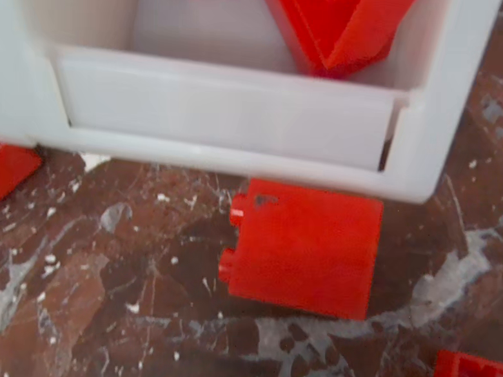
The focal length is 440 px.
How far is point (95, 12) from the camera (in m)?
0.136
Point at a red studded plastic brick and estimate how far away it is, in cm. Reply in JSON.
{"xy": [300, 261], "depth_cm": 12.1}
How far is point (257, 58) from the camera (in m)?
0.159
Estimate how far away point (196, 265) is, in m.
0.154
